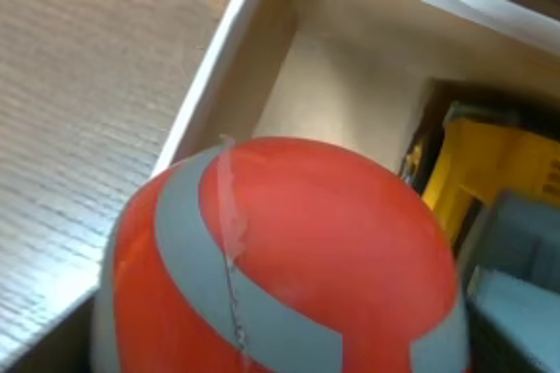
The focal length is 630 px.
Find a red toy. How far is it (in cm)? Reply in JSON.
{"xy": [283, 333], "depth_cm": 6.2}
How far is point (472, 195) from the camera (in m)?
0.149
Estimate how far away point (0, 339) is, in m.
0.207
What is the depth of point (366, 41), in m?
0.197
